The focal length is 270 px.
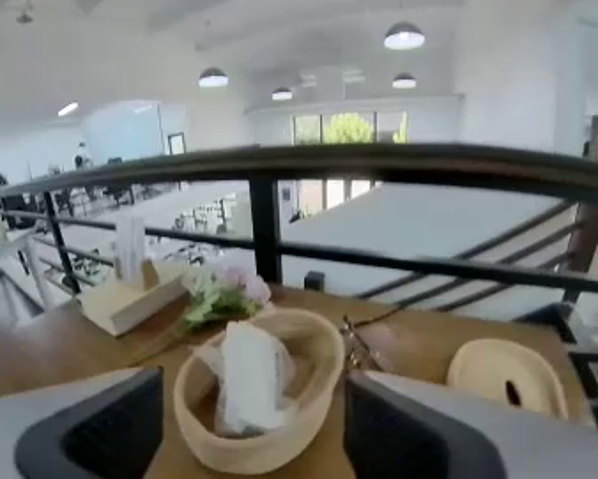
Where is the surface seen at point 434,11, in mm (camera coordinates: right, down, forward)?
(2504, -3896, 3632)

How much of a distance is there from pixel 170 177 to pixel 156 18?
4.86 meters

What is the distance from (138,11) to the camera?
2.96 meters

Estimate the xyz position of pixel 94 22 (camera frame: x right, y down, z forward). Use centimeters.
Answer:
(-321.5, -361.5, 282.3)

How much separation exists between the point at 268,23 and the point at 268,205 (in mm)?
5153

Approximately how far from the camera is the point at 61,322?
0.44 m

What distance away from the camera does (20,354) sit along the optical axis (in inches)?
13.75

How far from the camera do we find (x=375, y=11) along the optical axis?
12.390ft

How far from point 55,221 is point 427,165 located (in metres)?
1.67

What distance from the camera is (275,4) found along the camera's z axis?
137.61 inches

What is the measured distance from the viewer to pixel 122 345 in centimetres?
40.2

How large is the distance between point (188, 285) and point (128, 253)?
0.14m

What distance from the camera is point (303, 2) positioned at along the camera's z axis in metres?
3.52

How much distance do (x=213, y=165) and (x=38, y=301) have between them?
6.723 feet

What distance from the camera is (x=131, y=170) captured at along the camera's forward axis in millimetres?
624

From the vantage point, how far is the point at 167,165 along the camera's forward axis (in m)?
0.59

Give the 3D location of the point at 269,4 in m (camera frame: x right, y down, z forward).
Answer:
(-0.348, -3.848, 3.492)

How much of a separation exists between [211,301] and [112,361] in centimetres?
20.8
